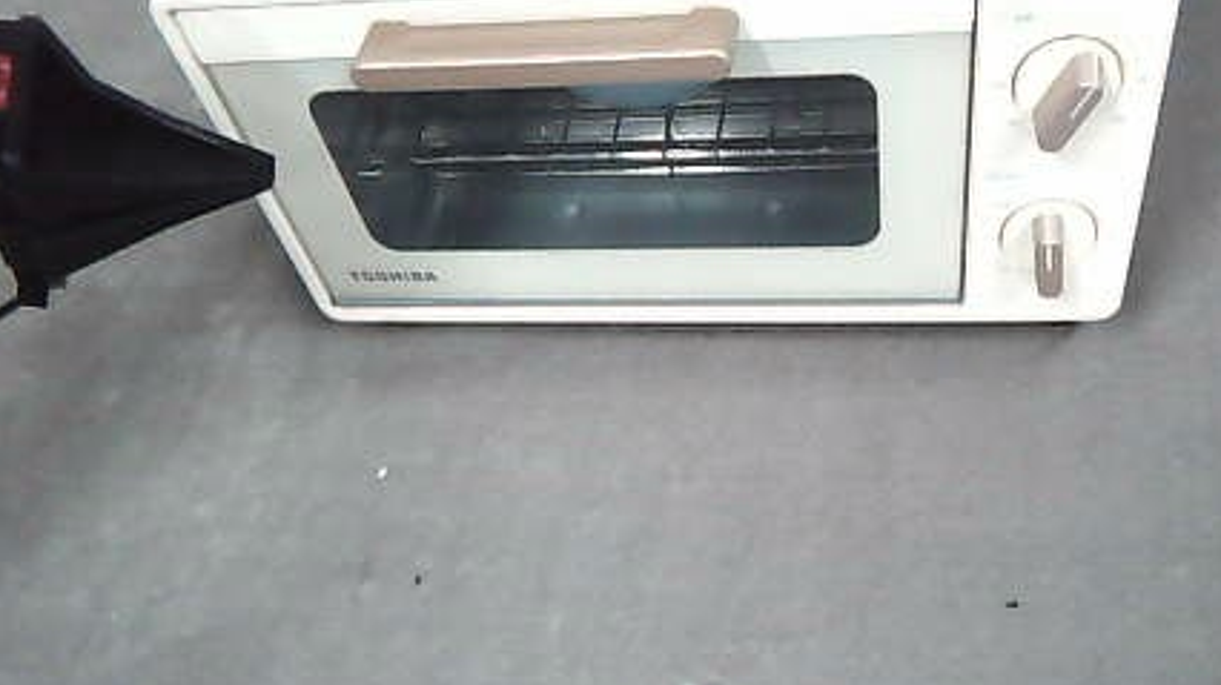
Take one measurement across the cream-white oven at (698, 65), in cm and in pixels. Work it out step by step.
True size ≈ 35.4 cm
Edge pixels: (188, 69), (1165, 63)
Size in the image = √((1165 − 188)² + (69 − 63)²) = 977 px
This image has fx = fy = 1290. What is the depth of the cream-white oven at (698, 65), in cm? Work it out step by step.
Depth = focal length × true size / size in the image = 1290 × 35.4 / 977 = 46.7 cm
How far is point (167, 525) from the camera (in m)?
0.582
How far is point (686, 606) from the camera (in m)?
0.533
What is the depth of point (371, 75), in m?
0.453
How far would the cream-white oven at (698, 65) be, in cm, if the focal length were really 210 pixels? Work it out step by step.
Depth = focal length × true size / size in the image = 210 × 35.4 / 977 = 7.6 cm
